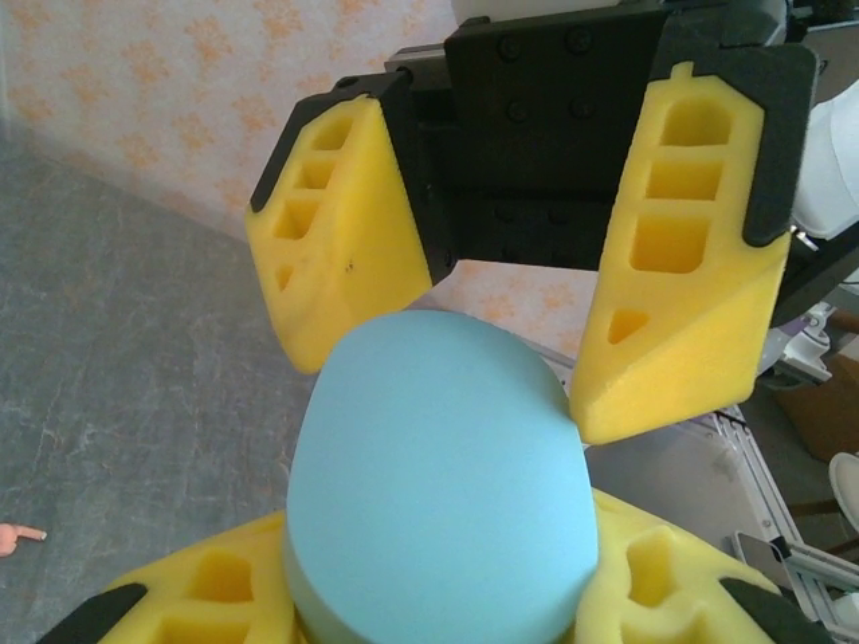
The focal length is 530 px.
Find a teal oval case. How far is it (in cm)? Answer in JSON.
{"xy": [443, 517], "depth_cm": 6.6}
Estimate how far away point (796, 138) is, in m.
0.081
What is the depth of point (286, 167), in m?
0.124
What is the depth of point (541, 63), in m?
0.124
